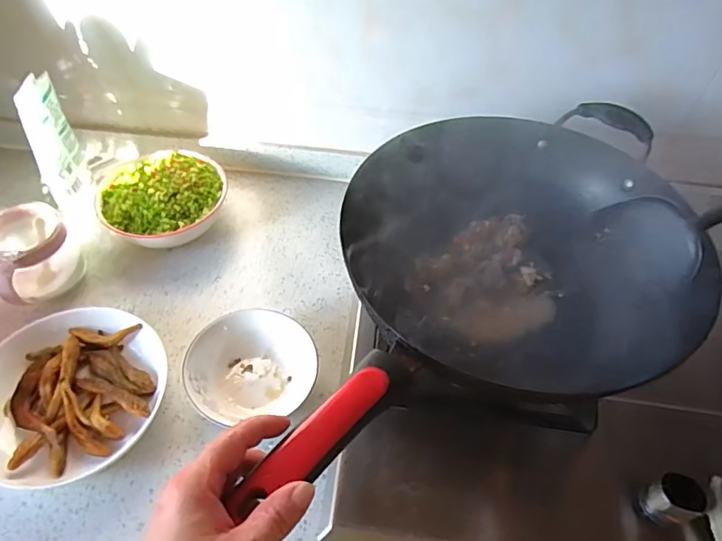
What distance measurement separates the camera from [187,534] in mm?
239

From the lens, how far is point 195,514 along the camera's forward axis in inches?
9.72

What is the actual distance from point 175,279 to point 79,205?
0.636 ft

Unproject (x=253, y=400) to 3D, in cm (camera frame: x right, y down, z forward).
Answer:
(-11.5, 13.8, 52.0)

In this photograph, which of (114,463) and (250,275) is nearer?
(114,463)

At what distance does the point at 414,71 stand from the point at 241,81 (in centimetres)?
23.4

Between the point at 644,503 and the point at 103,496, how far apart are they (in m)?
0.51

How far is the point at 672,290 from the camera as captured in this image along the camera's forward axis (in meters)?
0.47

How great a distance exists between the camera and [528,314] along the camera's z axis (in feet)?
1.78

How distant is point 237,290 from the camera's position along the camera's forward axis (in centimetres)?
62.6

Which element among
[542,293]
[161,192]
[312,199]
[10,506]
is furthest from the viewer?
[312,199]

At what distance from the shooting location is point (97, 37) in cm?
65.6

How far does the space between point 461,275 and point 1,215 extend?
21.36 inches

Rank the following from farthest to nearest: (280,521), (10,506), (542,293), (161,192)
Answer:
(161,192)
(542,293)
(10,506)
(280,521)

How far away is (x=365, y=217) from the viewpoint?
45.5 centimetres

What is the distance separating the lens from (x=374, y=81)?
25.66 inches

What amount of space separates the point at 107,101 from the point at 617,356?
2.477 feet

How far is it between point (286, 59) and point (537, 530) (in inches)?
29.77

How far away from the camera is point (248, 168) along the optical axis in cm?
76.9

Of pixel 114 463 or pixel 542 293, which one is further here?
pixel 542 293

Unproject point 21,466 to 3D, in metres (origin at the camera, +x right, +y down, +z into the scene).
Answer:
(-0.318, 0.184, 0.440)

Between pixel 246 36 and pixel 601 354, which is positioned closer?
pixel 601 354

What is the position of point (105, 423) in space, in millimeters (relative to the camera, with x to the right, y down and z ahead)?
(-257, 153, 479)
